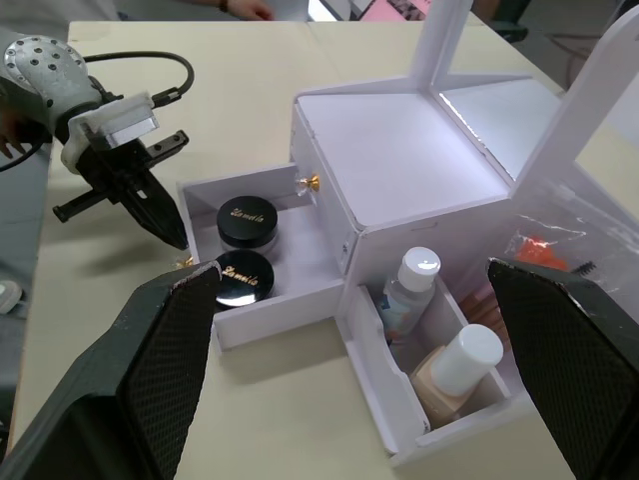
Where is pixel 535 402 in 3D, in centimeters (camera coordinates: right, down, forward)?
(4.7, 3.6, 8.4)

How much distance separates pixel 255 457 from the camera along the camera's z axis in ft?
0.861

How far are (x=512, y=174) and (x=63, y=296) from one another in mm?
365

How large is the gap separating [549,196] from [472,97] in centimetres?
14.0

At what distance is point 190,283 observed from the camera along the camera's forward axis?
8.1 centimetres

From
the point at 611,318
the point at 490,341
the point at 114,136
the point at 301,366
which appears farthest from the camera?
the point at 301,366

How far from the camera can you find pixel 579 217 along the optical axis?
0.902 feet

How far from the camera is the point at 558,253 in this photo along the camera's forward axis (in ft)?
0.928

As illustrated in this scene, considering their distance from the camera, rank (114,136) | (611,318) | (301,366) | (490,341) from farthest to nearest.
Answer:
(301,366) > (114,136) > (490,341) > (611,318)

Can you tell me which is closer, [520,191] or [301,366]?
[520,191]

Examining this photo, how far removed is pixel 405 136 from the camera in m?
0.317

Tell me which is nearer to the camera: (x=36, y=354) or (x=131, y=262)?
(x=36, y=354)

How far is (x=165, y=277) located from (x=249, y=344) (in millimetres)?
247

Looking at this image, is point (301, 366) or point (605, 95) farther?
point (301, 366)

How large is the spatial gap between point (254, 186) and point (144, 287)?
297 mm

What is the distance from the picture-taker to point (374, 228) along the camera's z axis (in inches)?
9.63

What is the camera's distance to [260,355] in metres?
0.308

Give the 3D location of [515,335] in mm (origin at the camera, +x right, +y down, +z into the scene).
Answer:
(47, 23, 93)

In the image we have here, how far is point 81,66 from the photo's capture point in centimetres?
31.7

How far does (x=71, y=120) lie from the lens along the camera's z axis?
0.252 meters

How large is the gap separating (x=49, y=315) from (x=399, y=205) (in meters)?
0.284

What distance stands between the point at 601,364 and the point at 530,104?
36.0 centimetres

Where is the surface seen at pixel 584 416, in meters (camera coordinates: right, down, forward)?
(0.047, 0.032, 0.068)
